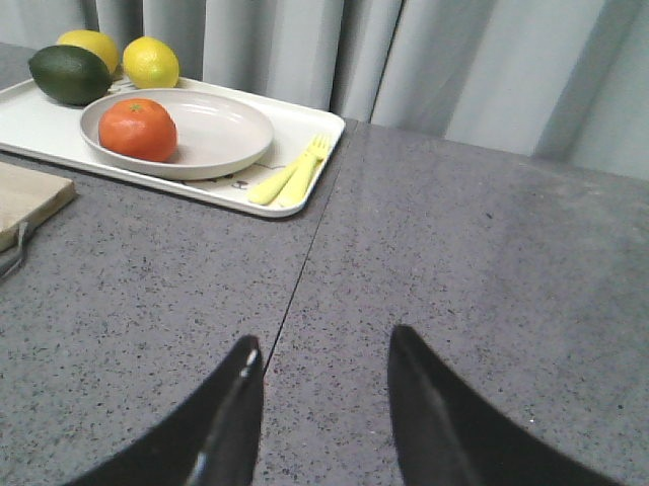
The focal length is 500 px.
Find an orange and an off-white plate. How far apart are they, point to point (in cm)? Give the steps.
Orange: pixel (136, 127), depth: about 46.1 cm
Off-white plate: pixel (224, 134), depth: about 59.2 cm
Difference in the image plane: about 5.9 cm
Depth difference = 59.2 - 46.1 = 13.1 cm
Distance = sqrt(difference in the image plane^2 + depth difference^2) = sqrt(5.9^2 + 13.1^2) = 14.4 cm
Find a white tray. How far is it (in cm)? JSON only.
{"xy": [39, 129], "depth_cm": 53.7}
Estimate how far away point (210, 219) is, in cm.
44.8
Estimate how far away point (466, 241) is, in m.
0.482
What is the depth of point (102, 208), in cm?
43.9
